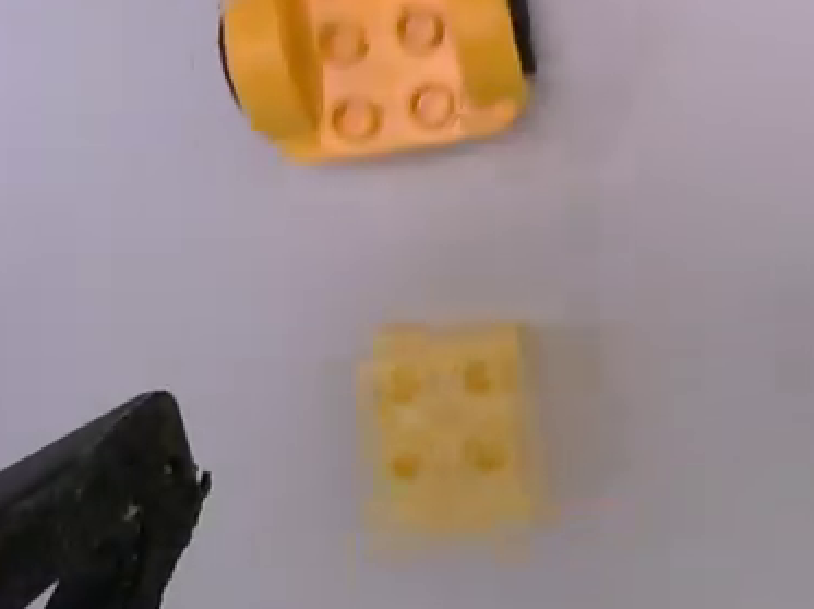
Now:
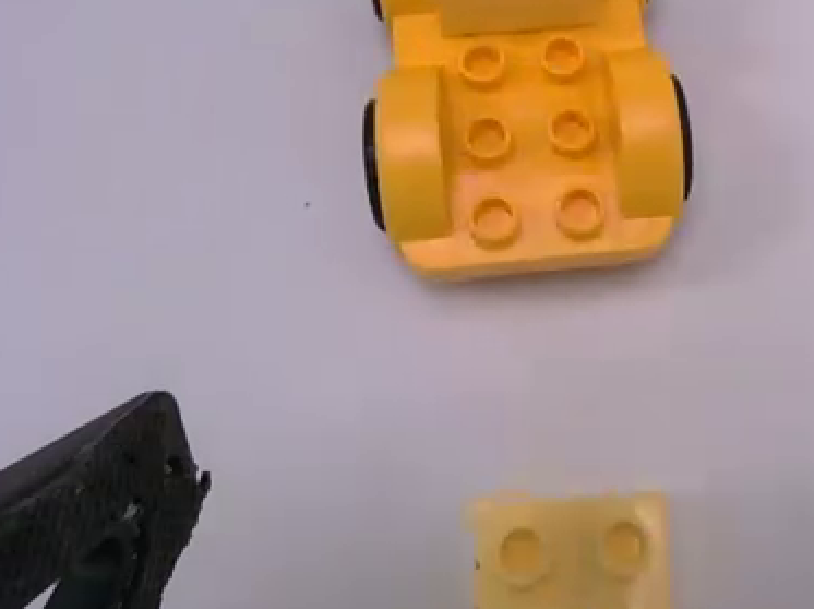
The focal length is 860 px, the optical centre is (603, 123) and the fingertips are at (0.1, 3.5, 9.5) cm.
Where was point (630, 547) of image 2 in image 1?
[485, 381]
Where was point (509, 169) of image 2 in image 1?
[361, 66]
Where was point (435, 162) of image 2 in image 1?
[285, 77]
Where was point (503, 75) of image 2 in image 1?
out of view
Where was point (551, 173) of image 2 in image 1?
[400, 68]
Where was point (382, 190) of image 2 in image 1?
[243, 101]
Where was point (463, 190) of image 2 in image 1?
[321, 90]
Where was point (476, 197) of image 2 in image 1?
[334, 97]
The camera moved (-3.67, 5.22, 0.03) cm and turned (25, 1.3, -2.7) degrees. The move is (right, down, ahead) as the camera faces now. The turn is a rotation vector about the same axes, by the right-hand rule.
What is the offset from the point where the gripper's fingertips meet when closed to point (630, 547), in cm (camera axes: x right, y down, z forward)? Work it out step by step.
In image 1: (485, 381)
Lens distortion: small
Without the rotation = (485, 381) rotated by (-25, -1.3, 2.7) degrees = (402, 882)
Parallax in y = 882 - 547 = 335 px
Pixels from centre = 882 - 123 = 759 px
Depth = (focal length × move down - pixels from centre × move ahead) / parallax = (860 × 5.22 - 759 × 0.03) / 335 = (4489.2 - 22.77) / 335 = 4466.43 / 335 = 13.3 cm
Right of the camera = (x - centre x) × depth / focal length = (630 - 603) × 13.3 / 860 = 0.4 cm
Down from the camera = (y - centre y) × depth / focal length = (547 - 123) × 13.3 / 860 = 6.6 cm
Offset = (right, down, depth) - fingertips = (0.4, 6.6, 13.3) - (0.1, 3.5, 9.5) = (0.3, 3.1, 3.8) cm
Would the fingertips close on that exact spot? no
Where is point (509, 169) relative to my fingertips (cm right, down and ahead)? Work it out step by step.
In image 1: (361, 66)
Lens distortion: small
Without the rotation = (361, 66) rotated by (-25, -1.3, 2.7) degrees = (316, 444)
Parallax in y = 444 - 169 = 275 px
Pixels from centre = 444 - 123 = 321 px
Depth = (focal length × move down - pixels from centre × move ahead) / parallax = (860 × 5.22 - 321 × 0.03) / 275 = (4489.2 - 9.63) / 275 = 4479.57 / 275 = 16.3 cm
Right of the camera = (x - centre x) × depth / focal length = (509 - 603) × 16.3 / 860 = -1.8 cm
Down from the camera = (y - centre y) × depth / focal length = (169 - 123) × 16.3 / 860 = 0.9 cm
Offset = (right, down, depth) - fingertips = (-1.8, 0.9, 16.3) - (0.1, 3.5, 9.5) = (-1.9, -2.6, 6.8) cm
Would the fingertips close on that exact spot? no
